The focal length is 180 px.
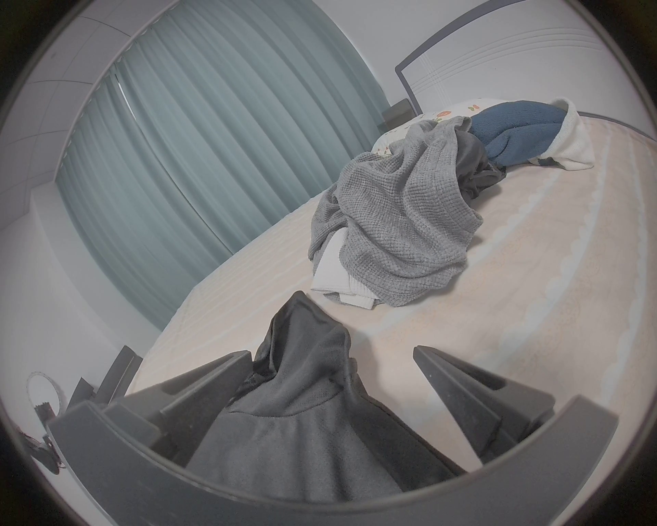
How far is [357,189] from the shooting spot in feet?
0.607

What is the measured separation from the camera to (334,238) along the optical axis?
0.714ft

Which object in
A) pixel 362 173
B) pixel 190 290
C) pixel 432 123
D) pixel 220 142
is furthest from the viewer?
pixel 190 290

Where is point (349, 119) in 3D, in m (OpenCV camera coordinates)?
(0.162, -1.081, 1.100)

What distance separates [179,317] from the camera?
2.283 feet

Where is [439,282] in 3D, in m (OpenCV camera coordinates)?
(0.084, 0.014, 0.121)

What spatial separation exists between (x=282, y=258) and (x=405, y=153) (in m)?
0.356

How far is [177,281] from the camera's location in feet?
4.664

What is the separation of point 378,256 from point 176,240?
1.764 meters

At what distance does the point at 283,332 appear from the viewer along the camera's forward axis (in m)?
0.186

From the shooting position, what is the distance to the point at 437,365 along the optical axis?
0.067m

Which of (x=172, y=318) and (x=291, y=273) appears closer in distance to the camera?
(x=291, y=273)

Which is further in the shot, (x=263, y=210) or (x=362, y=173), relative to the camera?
(x=263, y=210)

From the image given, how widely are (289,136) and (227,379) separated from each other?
1.390 metres

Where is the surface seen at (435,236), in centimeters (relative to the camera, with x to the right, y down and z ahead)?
(8.2, -2.1, 12.3)

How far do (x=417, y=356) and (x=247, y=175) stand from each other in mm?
1410

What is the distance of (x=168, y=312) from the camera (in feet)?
5.128

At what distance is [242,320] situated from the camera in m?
0.304

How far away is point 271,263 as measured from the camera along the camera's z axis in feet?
1.502

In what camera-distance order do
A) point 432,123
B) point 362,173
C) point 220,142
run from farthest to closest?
point 220,142, point 432,123, point 362,173

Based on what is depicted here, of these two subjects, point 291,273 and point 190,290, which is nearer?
point 291,273

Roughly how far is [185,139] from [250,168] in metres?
0.599

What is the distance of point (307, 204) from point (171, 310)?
1965mm
